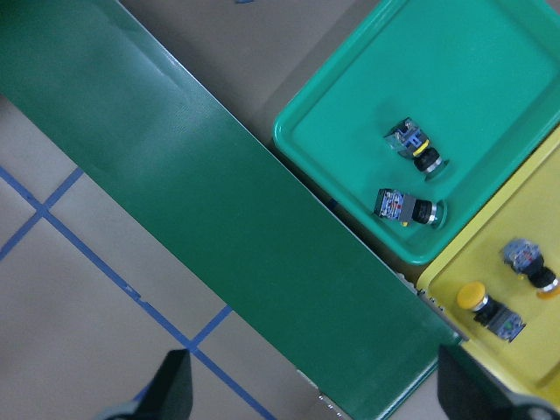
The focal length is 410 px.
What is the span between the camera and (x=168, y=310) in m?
0.505

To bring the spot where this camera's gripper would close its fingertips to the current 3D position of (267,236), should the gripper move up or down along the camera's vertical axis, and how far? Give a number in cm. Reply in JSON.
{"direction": "up", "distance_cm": 2.9}

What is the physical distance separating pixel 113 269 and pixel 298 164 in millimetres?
261

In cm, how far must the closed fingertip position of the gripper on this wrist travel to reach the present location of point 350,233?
28.1

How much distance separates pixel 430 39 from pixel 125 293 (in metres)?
0.482

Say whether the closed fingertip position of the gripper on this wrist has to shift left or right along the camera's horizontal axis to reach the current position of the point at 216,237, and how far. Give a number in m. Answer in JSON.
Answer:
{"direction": "left", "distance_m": 0.080}

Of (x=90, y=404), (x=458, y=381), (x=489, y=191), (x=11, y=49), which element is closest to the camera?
(x=458, y=381)

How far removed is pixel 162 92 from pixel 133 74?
3.4cm

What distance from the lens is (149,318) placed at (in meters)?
0.506

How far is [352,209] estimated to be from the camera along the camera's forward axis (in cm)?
47.8

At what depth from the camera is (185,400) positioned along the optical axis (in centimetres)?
13.7

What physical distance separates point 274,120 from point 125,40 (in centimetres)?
18.1

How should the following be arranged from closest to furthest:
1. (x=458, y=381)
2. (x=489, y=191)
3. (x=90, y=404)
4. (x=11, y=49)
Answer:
(x=458, y=381) < (x=11, y=49) < (x=489, y=191) < (x=90, y=404)

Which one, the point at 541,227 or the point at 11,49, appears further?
the point at 541,227

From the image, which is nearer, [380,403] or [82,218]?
[380,403]

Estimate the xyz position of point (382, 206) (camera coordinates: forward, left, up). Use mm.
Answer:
(478, -118, 4)

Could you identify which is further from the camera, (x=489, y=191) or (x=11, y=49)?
(x=489, y=191)

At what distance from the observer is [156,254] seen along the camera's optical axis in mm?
499

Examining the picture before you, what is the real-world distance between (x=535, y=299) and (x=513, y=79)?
10.95 inches

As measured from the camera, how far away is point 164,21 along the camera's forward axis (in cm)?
48.3

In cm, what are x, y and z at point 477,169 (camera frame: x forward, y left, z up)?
(50.2, -24.1, 5.0)

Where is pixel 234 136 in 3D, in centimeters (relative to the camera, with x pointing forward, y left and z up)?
(42.2, 4.9, 7.7)

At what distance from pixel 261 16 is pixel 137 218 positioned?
0.277 meters

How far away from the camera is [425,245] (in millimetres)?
495

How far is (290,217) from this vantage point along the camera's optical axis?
0.429 metres

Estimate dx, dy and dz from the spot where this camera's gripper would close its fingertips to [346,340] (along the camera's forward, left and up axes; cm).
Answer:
(27.9, -5.9, -8.4)

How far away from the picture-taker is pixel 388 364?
443mm
